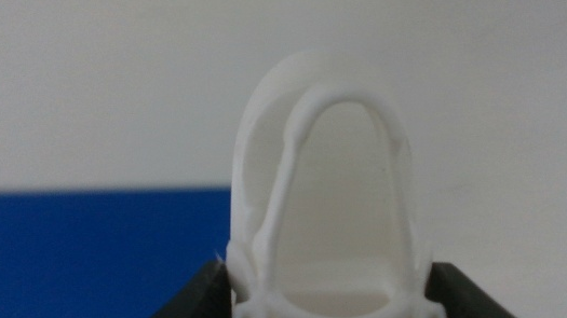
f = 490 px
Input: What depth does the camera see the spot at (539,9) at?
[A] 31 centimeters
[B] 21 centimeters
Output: B
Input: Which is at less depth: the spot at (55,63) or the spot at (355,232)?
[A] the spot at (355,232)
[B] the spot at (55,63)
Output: A
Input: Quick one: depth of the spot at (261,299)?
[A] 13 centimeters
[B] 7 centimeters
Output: A
